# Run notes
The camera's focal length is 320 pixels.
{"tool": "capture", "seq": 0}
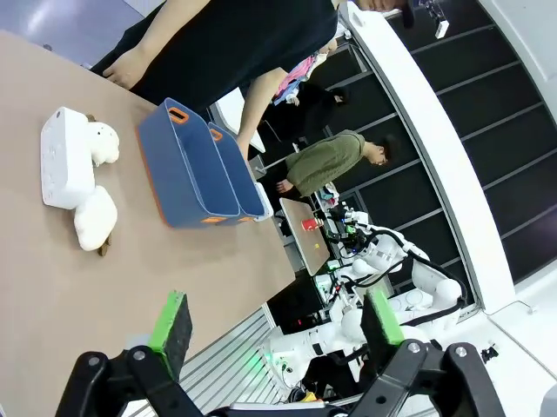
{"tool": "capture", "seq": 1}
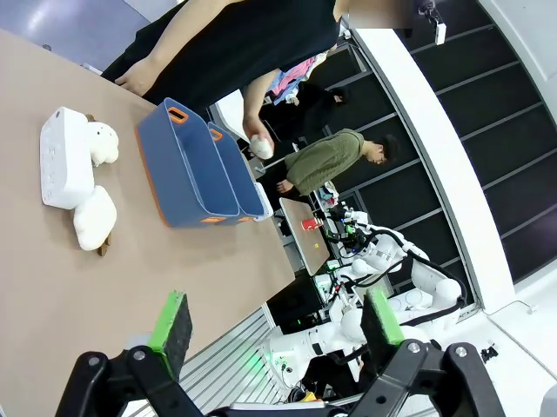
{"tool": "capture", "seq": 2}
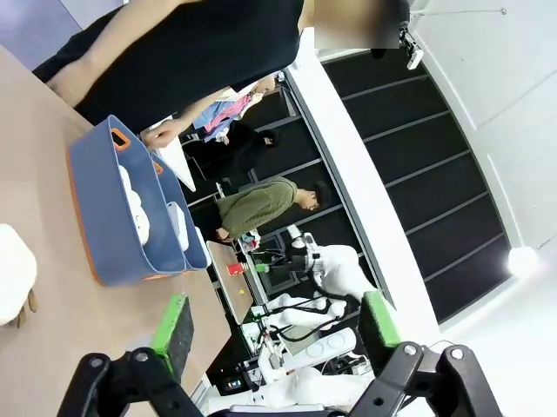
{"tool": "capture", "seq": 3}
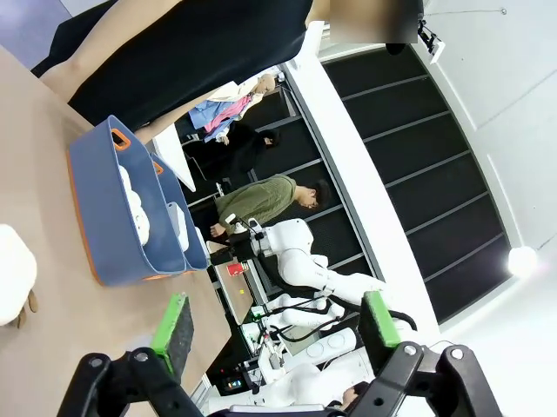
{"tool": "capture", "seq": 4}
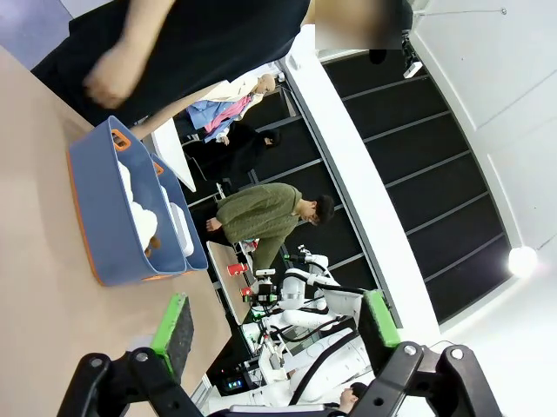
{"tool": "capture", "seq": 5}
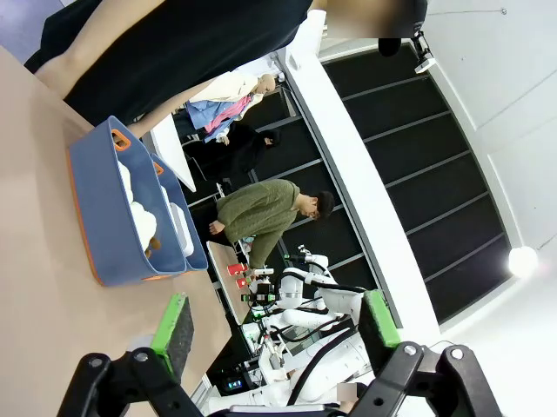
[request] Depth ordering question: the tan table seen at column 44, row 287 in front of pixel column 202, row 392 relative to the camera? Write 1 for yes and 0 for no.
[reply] 1
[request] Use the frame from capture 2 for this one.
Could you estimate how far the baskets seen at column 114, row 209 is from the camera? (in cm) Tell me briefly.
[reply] 41.5 centimetres or so.
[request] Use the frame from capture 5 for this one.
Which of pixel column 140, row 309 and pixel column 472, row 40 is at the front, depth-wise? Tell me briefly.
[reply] Should be pixel column 140, row 309.
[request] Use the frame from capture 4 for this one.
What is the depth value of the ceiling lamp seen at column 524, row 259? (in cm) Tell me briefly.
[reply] About 328.0 centimetres from the camera.
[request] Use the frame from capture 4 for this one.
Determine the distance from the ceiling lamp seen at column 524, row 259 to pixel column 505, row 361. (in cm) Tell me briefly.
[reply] Straight line: 152.1 centimetres.
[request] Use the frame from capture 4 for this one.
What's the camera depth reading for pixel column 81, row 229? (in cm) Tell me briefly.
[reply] 41.9 centimetres.
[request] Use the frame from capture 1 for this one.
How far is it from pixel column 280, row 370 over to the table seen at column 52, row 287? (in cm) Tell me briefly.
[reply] Roughly 93.7 centimetres.
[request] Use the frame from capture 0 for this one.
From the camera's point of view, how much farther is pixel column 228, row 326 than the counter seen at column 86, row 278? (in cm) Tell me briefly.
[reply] Looks like 27.9 centimetres.
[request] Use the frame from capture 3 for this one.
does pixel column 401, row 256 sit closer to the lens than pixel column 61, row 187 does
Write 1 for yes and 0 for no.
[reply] 0
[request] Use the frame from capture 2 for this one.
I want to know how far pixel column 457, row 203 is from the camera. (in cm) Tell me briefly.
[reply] That's 532.0 centimetres.
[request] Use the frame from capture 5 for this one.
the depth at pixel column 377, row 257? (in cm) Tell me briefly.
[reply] 519.9 centimetres from the camera.
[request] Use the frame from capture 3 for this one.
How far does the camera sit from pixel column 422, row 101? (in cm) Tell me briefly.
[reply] Pixel column 422, row 101 sits about 554.3 centimetres away.
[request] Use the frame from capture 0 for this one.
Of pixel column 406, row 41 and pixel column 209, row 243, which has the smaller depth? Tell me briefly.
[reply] Pixel column 209, row 243 is the nearer one.
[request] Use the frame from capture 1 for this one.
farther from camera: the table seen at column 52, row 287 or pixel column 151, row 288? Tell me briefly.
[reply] Pixel column 151, row 288 is deeper.
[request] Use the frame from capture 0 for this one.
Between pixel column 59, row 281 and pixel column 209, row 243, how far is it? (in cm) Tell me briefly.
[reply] approx 43.1 centimetres
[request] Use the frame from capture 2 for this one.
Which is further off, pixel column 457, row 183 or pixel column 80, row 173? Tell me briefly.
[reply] Farther: pixel column 457, row 183
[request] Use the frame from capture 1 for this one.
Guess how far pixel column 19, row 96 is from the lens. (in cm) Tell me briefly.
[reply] Roughly 33.7 centimetres from the viewpoint.
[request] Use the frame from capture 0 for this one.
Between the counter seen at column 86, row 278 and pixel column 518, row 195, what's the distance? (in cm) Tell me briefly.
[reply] It comes to 603.4 centimetres.
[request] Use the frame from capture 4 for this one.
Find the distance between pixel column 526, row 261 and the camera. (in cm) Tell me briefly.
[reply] Somewhere near 326.0 centimetres.
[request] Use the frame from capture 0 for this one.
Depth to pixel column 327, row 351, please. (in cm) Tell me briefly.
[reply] About 107.1 centimetres from the camera.
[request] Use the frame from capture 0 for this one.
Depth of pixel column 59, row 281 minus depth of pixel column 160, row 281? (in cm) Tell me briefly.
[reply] Just about -19.3 centimetres.
